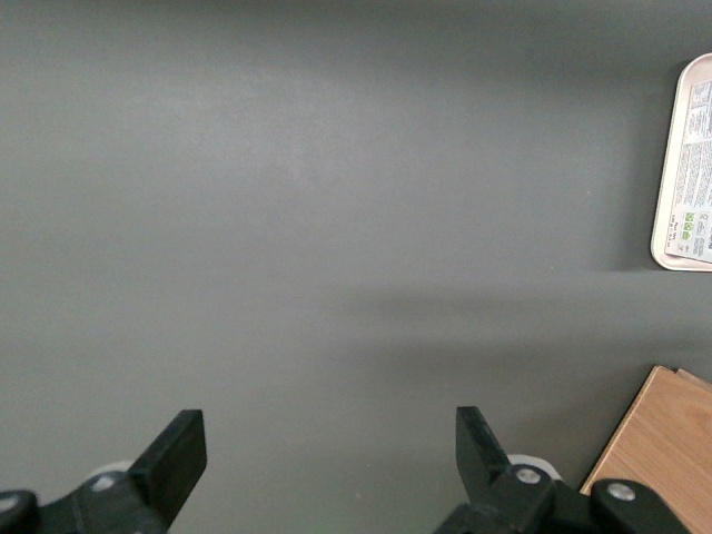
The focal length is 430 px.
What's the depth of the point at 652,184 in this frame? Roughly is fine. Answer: About 54 cm
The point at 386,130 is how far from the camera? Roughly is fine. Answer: About 53 cm
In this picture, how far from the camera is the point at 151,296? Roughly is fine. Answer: About 58 cm
